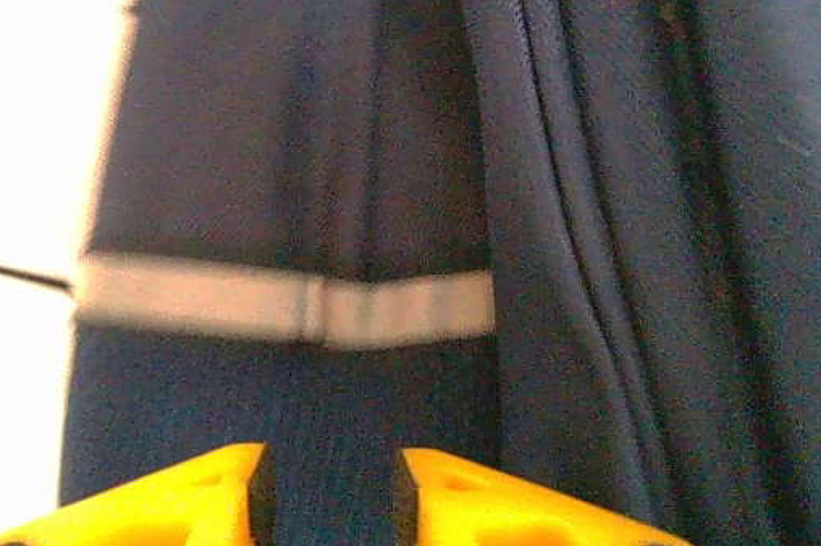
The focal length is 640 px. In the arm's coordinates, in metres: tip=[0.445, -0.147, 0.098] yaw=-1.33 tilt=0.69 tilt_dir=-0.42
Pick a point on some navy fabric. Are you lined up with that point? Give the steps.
Navy fabric: at (157, 403)
Going straight down, the gripper lands at: (204, 403)
Gap right in the picture ≈ -0.011 m
Gap up in the picture ≈ 0.000 m
Picture right, in the arm's axes = (cos(yaw), sin(yaw)) = (cos(-1.33), sin(-1.33)) = (0.238, -0.971)
Picture up, in the arm's axes = (-sin(yaw), cos(yaw)) = (0.971, 0.238)
Move = gap right × picture right + gap up × picture up = -0.011 × (0.238, -0.971) + 0.000 × (0.971, 0.238) = (-0.003, 0.011) m
Goal = tip + move = (0.445, -0.147) + (-0.003, 0.011) = (0.442, -0.136) m
Distance to move = √((-0.003)² + 0.011²) = 0.011 m
Lined up (within 0.02 m)? 0.011 < 0.02, so yes
